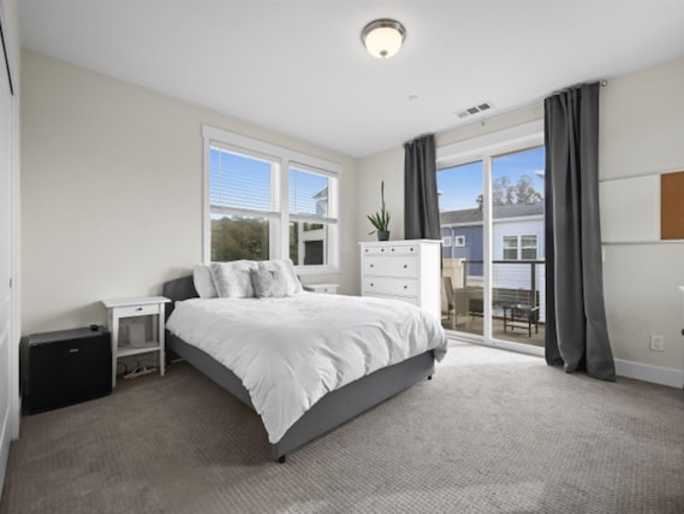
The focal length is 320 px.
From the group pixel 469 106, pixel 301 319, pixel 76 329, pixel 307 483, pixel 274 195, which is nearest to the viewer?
pixel 307 483

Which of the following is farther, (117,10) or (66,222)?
(66,222)

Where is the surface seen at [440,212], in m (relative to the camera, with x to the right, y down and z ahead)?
(1.32, -0.59, 4.19)

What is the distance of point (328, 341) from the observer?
6.01ft

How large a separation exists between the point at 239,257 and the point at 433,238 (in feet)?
7.81

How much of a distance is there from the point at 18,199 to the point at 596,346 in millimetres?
4551

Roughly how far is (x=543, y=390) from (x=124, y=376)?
3.47 m

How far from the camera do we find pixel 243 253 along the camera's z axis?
3863 mm

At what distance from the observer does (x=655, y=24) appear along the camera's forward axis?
207cm

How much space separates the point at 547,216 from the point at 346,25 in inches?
97.4

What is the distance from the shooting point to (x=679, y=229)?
2.42m

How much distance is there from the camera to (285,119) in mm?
3687

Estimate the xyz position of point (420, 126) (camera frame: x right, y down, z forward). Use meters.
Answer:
(0.96, -1.58, 3.85)

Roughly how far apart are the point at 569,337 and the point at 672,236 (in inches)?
45.0

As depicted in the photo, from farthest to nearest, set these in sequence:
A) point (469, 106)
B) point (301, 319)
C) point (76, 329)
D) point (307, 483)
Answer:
point (469, 106), point (76, 329), point (301, 319), point (307, 483)

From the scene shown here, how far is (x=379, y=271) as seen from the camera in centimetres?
411

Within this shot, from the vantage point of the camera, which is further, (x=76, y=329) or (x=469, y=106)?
(x=469, y=106)

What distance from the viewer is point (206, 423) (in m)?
2.06

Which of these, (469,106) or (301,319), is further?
(469,106)

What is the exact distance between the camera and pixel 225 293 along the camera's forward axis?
10.2 feet

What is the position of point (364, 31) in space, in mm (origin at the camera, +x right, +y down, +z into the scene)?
(162, -1551, 2202)

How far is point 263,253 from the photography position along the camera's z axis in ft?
13.4

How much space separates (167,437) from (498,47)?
344cm
